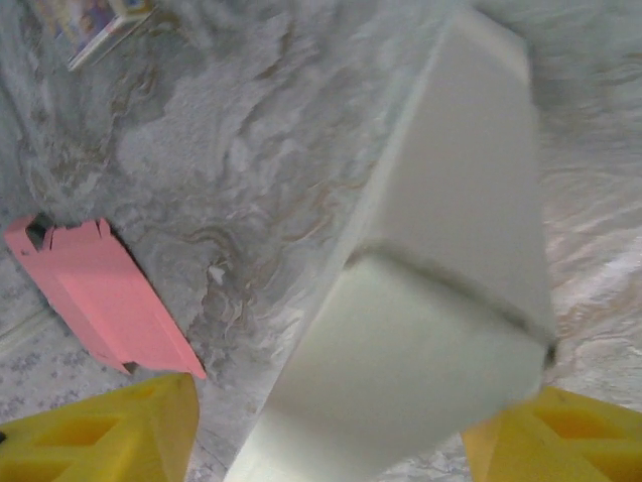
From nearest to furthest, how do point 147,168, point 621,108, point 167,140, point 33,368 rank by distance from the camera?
point 621,108, point 167,140, point 147,168, point 33,368

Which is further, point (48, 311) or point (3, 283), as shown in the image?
point (48, 311)

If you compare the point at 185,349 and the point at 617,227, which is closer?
the point at 617,227

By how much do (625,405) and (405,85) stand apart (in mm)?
187

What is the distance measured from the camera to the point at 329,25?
0.17 meters

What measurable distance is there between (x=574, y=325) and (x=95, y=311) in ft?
1.84

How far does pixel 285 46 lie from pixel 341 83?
1.33 inches

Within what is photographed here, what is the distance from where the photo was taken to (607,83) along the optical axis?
0.425 ft

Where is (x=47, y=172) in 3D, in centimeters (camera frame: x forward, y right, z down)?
(44.1, -30.8, -7.7)

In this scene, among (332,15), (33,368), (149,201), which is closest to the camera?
(332,15)

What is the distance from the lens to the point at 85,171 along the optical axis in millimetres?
385

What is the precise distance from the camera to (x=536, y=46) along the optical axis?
135 millimetres

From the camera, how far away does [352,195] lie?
216mm

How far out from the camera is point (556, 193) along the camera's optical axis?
15.7 centimetres

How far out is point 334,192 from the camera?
0.22 m

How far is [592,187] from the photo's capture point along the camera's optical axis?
148 mm

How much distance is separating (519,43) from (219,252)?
0.841 feet

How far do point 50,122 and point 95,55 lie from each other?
0.501 ft

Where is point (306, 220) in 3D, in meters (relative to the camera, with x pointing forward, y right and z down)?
(0.246, -0.009, -0.013)

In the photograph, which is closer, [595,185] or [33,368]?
[595,185]

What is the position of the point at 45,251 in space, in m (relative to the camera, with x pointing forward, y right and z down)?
(0.507, -0.357, 0.014)

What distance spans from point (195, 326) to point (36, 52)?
0.948 feet

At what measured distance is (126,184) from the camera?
1.155 ft
